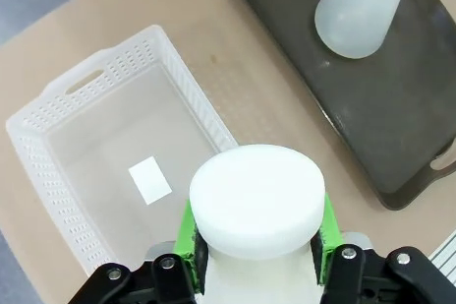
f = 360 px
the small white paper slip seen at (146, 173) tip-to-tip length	2.0 inches.
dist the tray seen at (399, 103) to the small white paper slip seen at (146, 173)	14.1 inches.
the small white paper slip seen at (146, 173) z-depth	16.6 inches.
